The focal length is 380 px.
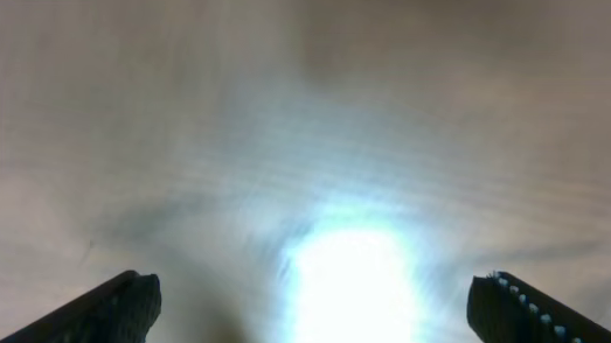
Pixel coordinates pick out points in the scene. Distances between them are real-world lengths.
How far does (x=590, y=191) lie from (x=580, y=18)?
98mm

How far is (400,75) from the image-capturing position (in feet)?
0.69

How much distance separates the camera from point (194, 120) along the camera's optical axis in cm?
23.1

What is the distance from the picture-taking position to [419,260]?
239 mm

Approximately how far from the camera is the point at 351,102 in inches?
8.55

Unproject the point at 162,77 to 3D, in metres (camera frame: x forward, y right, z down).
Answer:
(0.226, -0.085, -0.056)

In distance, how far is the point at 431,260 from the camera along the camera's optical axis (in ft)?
0.78

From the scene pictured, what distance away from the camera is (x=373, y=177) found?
0.23 metres

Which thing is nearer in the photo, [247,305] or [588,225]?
[588,225]

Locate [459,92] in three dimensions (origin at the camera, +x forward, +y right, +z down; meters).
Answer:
(0.209, 0.087, -0.044)

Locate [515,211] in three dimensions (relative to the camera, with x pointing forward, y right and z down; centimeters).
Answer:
(22.3, 12.6, 2.4)

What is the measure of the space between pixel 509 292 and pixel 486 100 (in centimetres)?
15.5

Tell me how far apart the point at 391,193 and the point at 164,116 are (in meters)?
0.15

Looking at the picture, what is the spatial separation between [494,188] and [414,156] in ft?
0.17

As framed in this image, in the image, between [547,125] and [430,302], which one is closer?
[547,125]

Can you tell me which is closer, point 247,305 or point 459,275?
point 459,275

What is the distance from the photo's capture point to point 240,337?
27.0 cm

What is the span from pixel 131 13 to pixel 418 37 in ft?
0.54

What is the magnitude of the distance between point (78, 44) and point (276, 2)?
12.2 centimetres

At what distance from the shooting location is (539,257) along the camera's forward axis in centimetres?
22.9

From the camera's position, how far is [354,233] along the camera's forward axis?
239 millimetres
